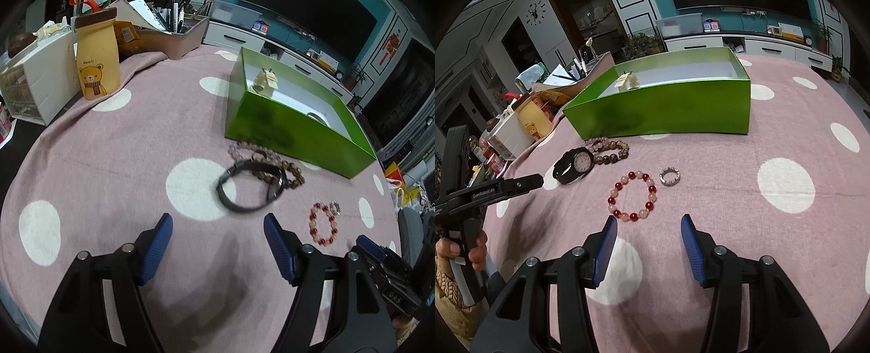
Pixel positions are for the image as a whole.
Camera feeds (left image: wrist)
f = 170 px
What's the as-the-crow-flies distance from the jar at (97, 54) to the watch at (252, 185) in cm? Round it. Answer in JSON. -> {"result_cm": 27}
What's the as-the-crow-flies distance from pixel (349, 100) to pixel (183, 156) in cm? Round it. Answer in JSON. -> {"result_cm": 257}
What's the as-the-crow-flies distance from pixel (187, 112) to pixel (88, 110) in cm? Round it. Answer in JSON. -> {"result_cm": 15}
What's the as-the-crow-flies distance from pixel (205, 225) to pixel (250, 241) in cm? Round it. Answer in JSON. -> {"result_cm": 5}
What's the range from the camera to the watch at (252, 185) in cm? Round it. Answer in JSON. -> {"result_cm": 19}
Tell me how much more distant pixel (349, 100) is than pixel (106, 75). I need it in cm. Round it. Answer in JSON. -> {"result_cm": 145}
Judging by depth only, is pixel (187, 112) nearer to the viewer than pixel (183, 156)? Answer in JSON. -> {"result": false}
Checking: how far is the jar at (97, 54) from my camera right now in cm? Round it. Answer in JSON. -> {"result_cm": 14}
